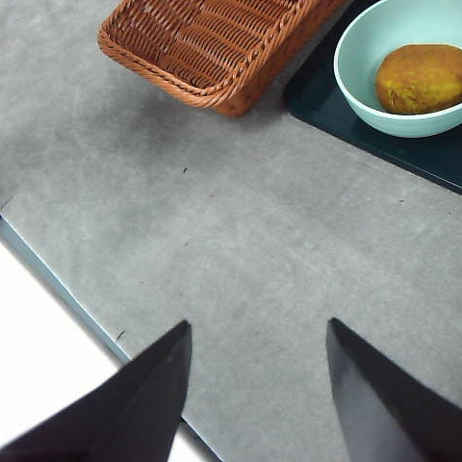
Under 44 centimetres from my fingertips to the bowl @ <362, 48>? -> Yes.
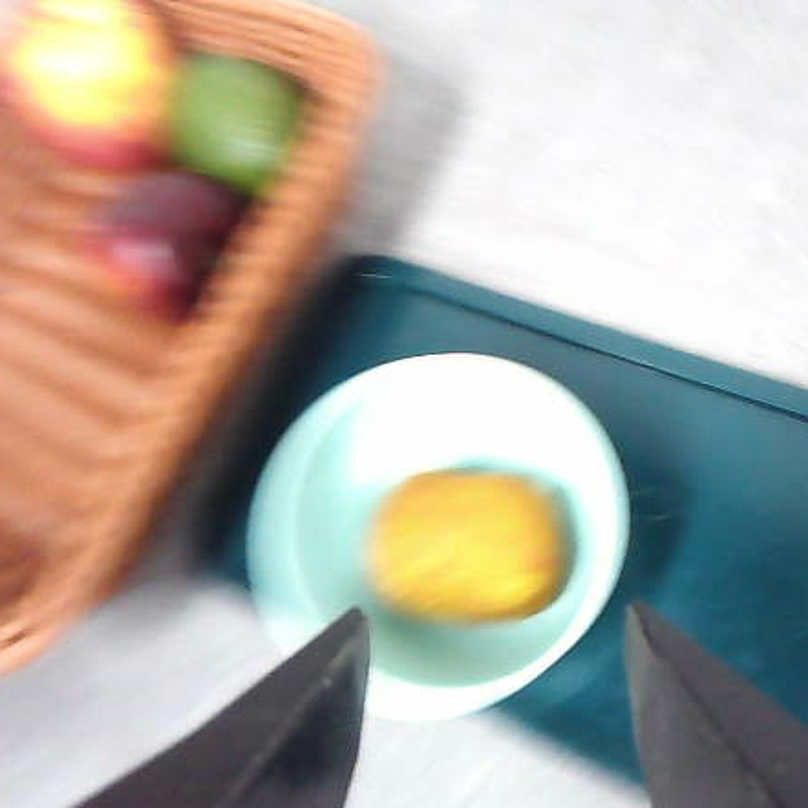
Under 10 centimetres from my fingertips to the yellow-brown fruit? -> No.
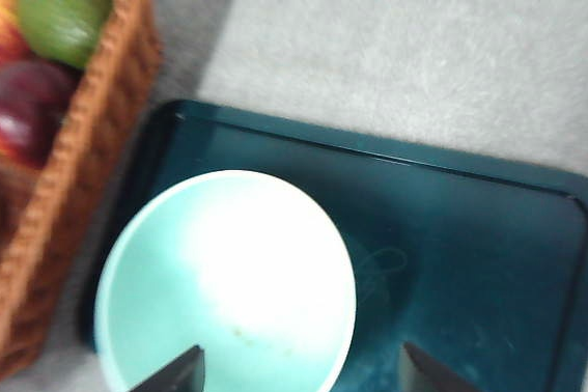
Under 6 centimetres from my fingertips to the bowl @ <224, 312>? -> No.
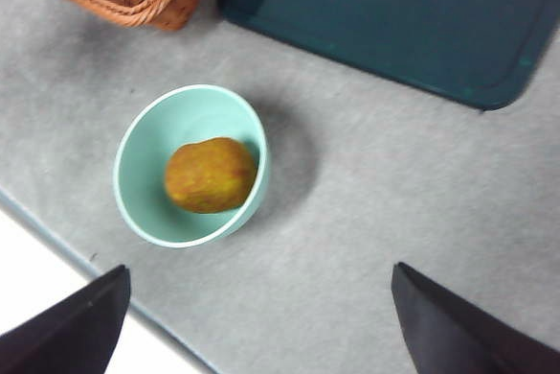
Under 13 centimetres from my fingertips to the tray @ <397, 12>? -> No.
